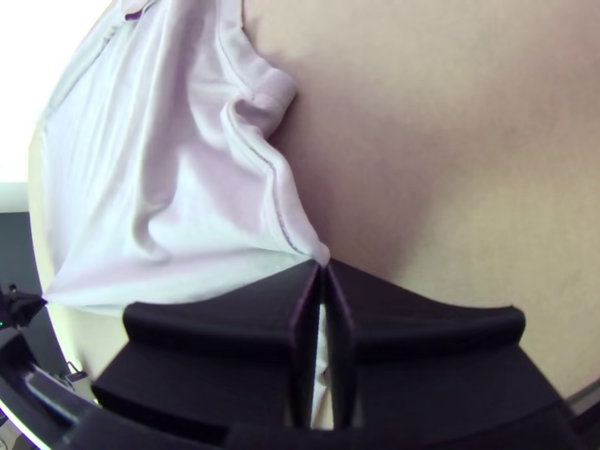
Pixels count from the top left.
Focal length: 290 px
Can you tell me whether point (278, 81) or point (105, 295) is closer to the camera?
point (278, 81)

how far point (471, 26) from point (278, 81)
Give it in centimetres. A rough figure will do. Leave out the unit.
12

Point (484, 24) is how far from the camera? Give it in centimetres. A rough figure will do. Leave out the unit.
10

